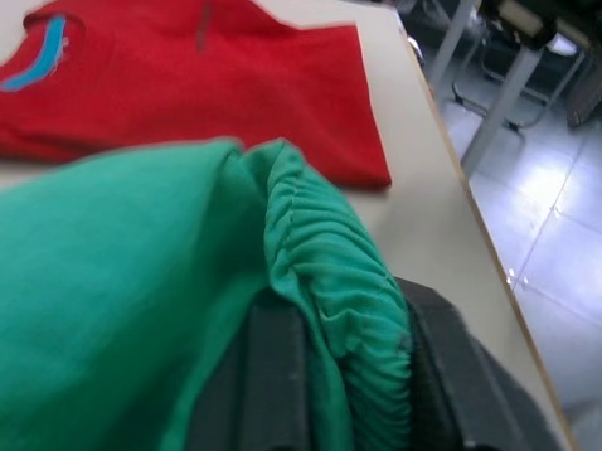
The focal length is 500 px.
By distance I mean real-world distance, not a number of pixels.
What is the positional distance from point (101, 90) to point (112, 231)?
22.7 cm

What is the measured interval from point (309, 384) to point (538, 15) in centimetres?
21.6

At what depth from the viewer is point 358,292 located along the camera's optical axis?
72 mm

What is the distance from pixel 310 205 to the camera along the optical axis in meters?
0.087

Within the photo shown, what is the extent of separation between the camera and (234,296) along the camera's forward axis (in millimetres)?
89

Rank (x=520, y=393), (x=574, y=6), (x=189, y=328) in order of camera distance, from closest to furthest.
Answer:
(x=520, y=393) < (x=189, y=328) < (x=574, y=6)

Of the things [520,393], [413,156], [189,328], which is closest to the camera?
[520,393]

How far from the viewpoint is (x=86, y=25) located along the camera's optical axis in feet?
1.079

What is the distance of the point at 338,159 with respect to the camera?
0.278 metres

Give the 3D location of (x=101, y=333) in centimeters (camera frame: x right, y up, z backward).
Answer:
(-2.7, -1.5, -6.5)

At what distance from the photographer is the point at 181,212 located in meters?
0.087

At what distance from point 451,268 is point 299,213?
17.5 centimetres

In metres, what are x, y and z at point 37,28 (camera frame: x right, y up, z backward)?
(-0.173, 0.129, -0.324)

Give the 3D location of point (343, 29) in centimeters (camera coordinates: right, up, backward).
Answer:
(3.4, 15.9, -41.4)

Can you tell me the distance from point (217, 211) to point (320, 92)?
260mm

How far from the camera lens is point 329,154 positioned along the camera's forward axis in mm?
280

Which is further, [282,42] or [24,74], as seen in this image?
[282,42]

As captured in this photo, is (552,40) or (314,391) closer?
(314,391)

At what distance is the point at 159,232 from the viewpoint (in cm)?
8.4

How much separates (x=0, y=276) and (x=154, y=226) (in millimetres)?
25

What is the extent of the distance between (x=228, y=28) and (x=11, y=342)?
359 mm

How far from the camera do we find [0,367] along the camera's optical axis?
58 mm
